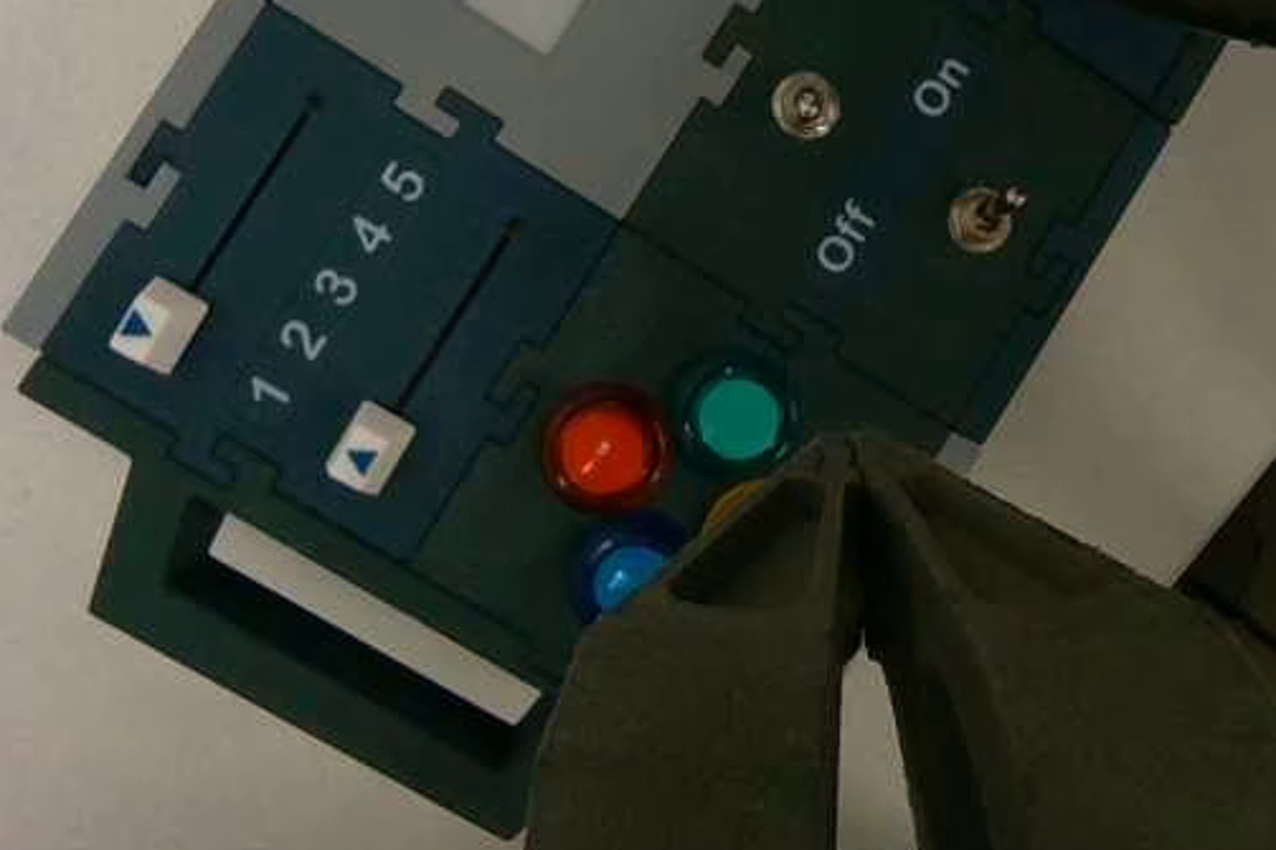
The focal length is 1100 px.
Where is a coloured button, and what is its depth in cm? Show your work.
Pixel: (610, 450)
Edge pixels: (544, 451), (673, 451)
Size in pixels = 673 - 544 = 129 px
Physical size ≈ 3.1 cm
Depth = focal length · physical size / size in pixels = 1100 · 3.1 / 129 = 26.4 cm
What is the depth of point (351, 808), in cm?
35.8
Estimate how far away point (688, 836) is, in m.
0.068
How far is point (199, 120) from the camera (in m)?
0.261
